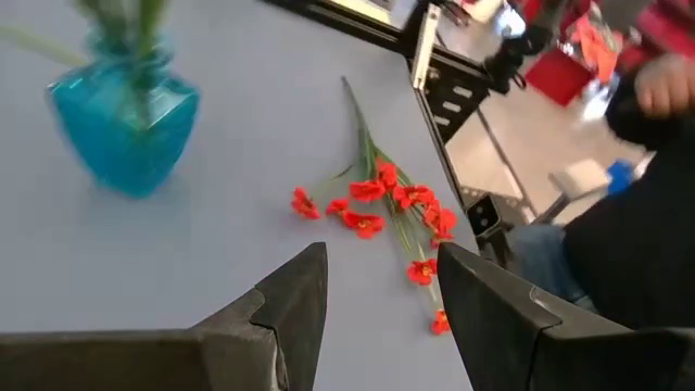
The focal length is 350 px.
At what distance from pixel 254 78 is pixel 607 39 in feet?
13.279

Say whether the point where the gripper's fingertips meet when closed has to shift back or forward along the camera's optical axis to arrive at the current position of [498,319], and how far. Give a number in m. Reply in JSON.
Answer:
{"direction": "back", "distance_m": 0.039}

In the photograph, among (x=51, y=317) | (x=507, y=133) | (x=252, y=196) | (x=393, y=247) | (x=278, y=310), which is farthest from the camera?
(x=507, y=133)

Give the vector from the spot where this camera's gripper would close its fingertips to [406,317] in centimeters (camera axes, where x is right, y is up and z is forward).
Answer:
(4.3, -9.3, 22.4)

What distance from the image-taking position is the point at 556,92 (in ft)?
11.029

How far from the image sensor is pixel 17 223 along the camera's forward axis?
0.242 meters

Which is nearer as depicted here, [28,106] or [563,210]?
[28,106]

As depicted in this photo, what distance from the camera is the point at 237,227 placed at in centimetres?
31.3

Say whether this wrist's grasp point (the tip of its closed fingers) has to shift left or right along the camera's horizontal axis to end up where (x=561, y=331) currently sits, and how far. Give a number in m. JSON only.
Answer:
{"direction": "right", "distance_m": 0.024}

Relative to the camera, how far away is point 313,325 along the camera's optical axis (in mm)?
84

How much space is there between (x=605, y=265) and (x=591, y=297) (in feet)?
0.244

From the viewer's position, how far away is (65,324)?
0.220m

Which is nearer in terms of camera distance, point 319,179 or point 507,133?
point 319,179

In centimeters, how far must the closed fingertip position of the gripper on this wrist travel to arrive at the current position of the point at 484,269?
3.4

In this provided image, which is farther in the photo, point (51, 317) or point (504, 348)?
point (51, 317)

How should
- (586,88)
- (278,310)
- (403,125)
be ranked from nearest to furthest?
(278,310)
(403,125)
(586,88)

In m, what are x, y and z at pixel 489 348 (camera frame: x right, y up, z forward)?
(0.030, -0.032, 0.075)

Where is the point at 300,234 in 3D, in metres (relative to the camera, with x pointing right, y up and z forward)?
(-0.049, -0.034, 0.338)

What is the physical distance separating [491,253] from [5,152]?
1.523 feet

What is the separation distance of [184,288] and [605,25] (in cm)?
427.7

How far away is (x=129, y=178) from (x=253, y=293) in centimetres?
25.4

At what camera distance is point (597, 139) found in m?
3.355

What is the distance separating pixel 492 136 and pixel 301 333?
2.612 m

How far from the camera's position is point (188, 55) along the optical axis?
1.383ft

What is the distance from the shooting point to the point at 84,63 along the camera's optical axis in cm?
34.9

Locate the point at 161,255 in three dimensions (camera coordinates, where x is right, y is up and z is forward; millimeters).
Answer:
(-147, -44, 270)

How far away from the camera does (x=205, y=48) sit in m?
0.444
